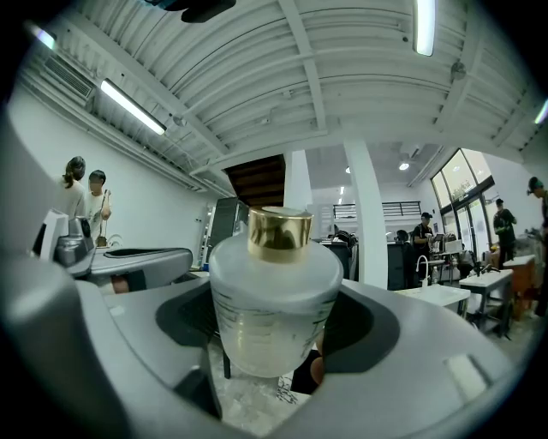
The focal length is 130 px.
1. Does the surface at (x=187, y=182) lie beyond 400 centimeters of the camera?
No
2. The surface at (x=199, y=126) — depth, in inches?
That's 59.4 inches.
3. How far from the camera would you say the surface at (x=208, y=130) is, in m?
Its depth is about 1.677 meters.
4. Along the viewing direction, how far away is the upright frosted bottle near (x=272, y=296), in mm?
Its depth is about 46 millimeters.
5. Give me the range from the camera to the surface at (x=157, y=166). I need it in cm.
Depth: 209.4 centimeters.
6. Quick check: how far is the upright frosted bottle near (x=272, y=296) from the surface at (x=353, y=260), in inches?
77.0 inches or so.
